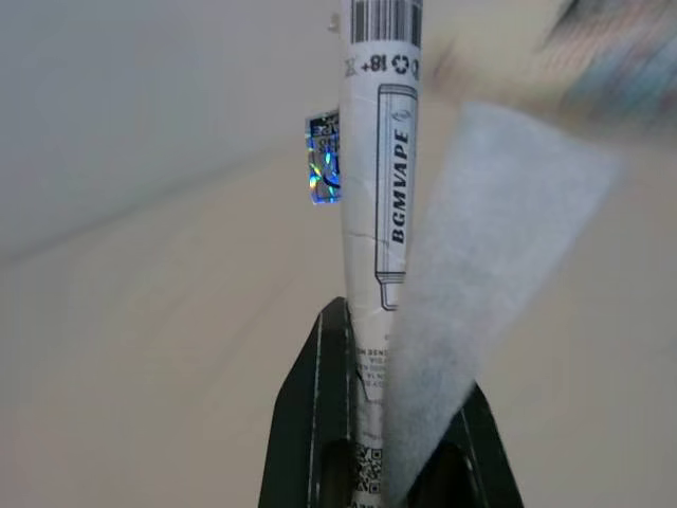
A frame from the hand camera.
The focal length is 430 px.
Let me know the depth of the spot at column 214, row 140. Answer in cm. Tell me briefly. Roughly 79.6 cm.
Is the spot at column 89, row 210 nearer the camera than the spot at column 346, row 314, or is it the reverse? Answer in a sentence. The closer one is the spot at column 346, row 314.
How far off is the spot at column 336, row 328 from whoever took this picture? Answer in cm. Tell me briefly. 7.9 cm, roughly.
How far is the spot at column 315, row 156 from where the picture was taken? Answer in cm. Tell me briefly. Approximately 11.1 cm.
